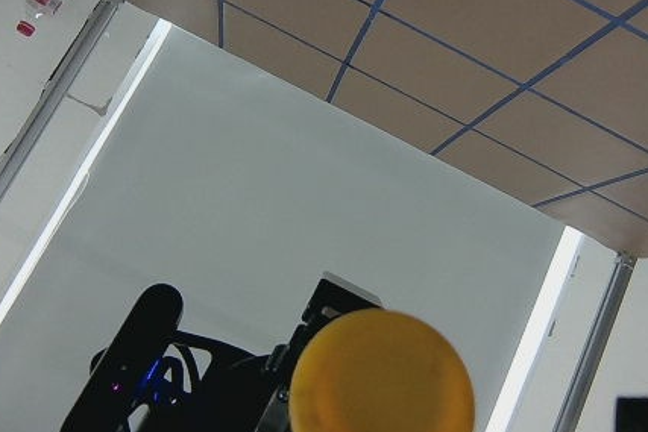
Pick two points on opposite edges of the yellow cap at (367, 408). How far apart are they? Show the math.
Physical size ≈ 5.5 cm
Edges: (290, 408), (474, 408)
Apparent size = 474 - 290 = 184 px
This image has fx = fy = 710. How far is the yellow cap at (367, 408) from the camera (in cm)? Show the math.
Distance from the camera = focal length * physical size / apparent size = 710 * 5.5 / 184 = 21.2 cm
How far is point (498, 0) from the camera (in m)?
0.83
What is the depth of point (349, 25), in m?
1.06
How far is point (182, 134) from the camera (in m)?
2.44
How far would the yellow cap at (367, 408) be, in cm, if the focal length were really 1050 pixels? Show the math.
Distance from the camera = focal length * physical size / apparent size = 1050 * 5.5 / 184 = 31.4 cm
